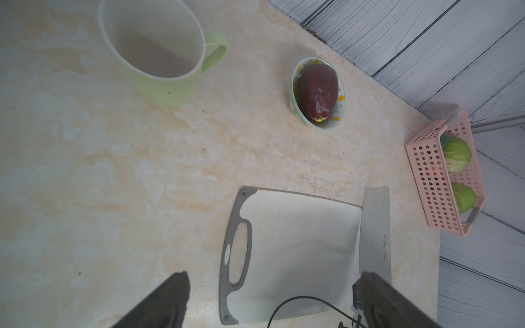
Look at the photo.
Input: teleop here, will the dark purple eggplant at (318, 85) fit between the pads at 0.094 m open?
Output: yes
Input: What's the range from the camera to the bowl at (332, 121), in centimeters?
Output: It's roughly 34.0 cm from the lens.
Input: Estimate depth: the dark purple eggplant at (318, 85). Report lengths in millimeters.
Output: I'd estimate 295 mm.
